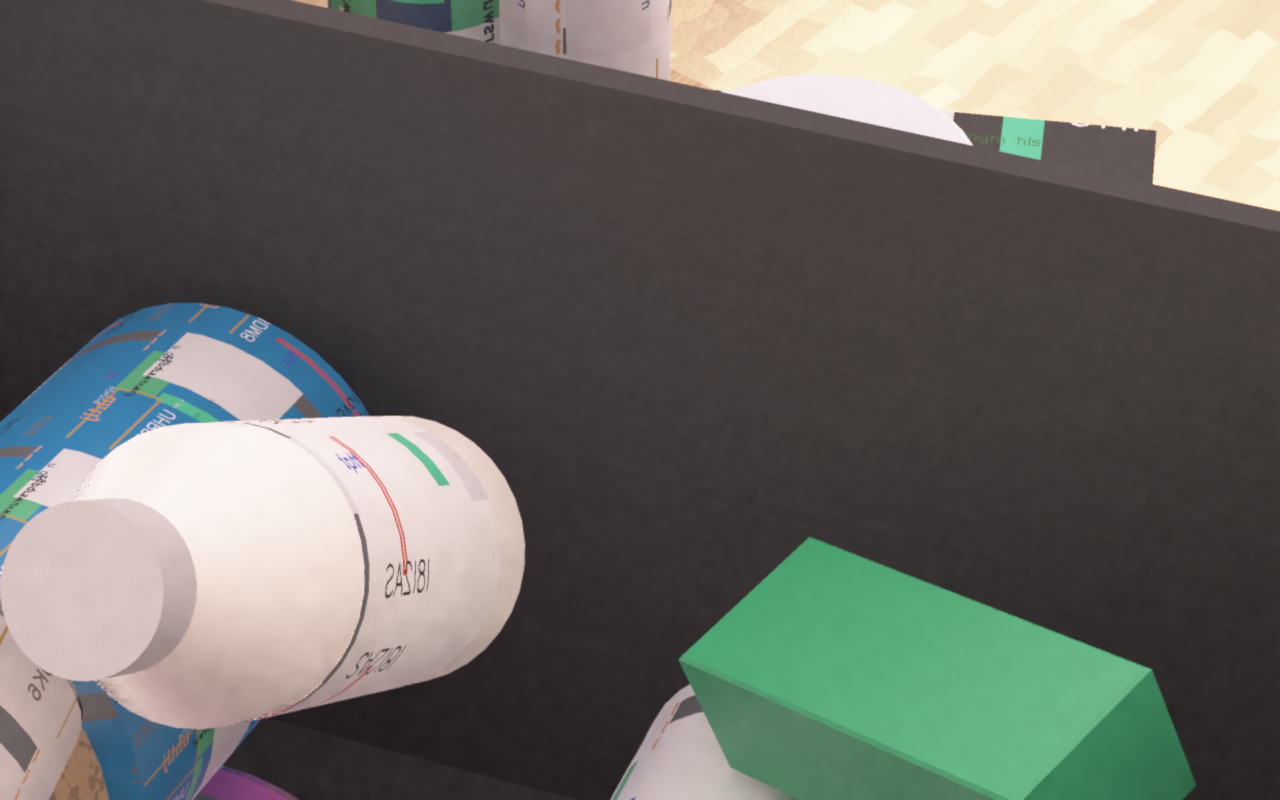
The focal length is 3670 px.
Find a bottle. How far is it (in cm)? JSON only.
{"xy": [268, 566], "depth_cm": 63.1}
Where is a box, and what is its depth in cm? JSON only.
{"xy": [922, 695], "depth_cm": 68.1}
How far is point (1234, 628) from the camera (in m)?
0.78
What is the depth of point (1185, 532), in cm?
76.8
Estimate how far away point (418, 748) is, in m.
0.90
